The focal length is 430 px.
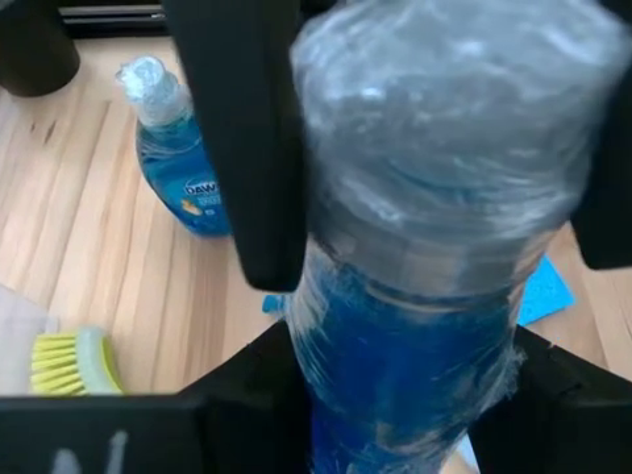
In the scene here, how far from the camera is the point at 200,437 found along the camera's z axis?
0.036 m

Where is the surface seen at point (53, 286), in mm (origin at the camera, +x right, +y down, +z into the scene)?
(-217, 41, 369)

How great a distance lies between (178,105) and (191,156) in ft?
0.120

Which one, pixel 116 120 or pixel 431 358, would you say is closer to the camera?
pixel 431 358

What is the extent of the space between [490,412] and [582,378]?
0.065ft

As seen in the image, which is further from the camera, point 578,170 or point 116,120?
point 116,120

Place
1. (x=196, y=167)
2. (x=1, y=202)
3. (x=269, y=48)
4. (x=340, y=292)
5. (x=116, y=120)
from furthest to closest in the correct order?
(x=116, y=120), (x=1, y=202), (x=196, y=167), (x=340, y=292), (x=269, y=48)

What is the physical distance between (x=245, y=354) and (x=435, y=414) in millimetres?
33

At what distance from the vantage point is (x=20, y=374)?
31.1 centimetres

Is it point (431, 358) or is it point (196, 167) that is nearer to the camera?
point (431, 358)

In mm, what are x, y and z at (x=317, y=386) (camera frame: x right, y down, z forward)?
(0, 25, 72)

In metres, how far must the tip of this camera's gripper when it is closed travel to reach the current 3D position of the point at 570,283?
0.299

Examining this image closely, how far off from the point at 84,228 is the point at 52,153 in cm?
9.8

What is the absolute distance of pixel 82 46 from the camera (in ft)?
1.629

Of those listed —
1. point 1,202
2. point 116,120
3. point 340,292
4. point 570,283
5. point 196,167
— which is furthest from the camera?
point 116,120

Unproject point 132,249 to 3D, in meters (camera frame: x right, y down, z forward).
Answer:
(-0.157, 0.011, 0.380)

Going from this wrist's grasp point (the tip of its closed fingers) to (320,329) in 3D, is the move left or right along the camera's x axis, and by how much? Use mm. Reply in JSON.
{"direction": "left", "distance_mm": 18}

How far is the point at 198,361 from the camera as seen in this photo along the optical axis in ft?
1.090

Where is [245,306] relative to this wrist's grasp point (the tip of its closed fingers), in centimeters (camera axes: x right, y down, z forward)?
(-7.5, 3.6, 24.1)

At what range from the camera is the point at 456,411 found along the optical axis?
0.067m

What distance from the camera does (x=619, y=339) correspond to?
31.4cm

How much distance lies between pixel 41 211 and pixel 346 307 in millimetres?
427

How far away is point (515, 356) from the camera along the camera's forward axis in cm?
6.8

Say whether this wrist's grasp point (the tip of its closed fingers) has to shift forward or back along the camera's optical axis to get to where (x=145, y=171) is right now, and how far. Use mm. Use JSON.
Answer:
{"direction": "forward", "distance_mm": 193}

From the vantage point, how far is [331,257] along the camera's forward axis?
58 mm

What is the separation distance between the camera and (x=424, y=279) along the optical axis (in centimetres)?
5.3

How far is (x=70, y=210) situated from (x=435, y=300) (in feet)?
1.383
